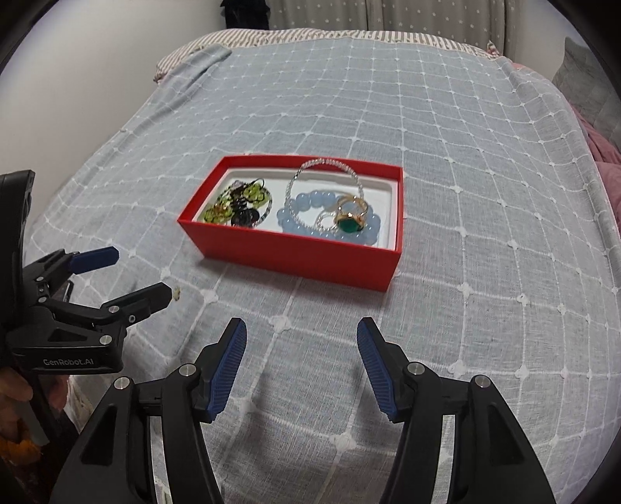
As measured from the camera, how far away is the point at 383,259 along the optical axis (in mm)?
162

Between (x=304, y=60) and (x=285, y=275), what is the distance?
0.828 metres

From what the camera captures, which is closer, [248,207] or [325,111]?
[248,207]

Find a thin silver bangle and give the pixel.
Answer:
[330,165]

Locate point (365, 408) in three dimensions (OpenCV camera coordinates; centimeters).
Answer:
(4.5, 11.0, 14.7)

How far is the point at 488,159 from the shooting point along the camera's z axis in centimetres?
30.2

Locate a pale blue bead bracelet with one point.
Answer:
(311, 202)

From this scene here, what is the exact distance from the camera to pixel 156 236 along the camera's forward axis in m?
0.271

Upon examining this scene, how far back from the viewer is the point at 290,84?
0.569 meters

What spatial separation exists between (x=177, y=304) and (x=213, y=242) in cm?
7.6

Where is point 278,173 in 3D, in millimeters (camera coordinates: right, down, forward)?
(-27, -93, 240)

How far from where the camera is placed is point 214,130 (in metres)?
0.441

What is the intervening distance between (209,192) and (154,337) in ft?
0.533

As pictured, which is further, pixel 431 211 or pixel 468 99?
pixel 468 99

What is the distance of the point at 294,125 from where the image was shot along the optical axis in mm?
400

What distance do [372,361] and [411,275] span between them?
0.137m

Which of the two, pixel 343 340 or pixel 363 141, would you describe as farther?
pixel 363 141

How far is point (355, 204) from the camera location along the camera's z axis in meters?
0.193

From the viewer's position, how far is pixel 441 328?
0.569 feet
